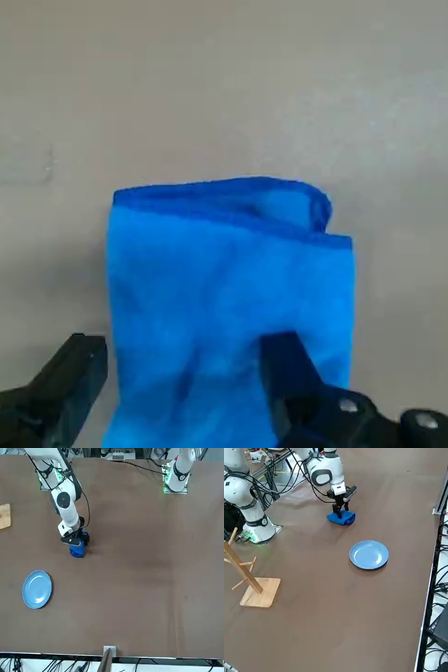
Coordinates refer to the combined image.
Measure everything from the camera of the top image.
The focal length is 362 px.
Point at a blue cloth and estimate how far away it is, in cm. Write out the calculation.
Location: (230, 308)
Endpoints: (110, 311), (353, 316)
Apparent span = sqrt((353 - 110)^2 + (316 - 311)^2) = 243 px
True span: about 9.8 cm
Depth = focal length * true span / apparent span = 362 * 9.8 / 243 = 14.6 cm
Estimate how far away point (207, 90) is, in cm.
17.6
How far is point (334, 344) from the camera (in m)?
0.146
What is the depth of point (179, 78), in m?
0.177
